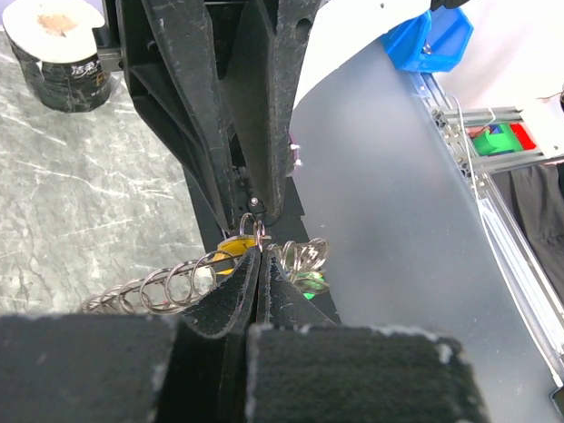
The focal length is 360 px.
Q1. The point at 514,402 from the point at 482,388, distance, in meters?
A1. 0.063 m

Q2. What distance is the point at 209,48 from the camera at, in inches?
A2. 4.6 in

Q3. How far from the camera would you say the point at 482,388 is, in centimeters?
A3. 52.5 cm

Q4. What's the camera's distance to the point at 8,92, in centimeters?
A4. 45.1 cm

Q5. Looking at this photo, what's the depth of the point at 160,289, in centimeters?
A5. 42.0 cm

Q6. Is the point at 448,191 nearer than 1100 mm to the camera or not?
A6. yes

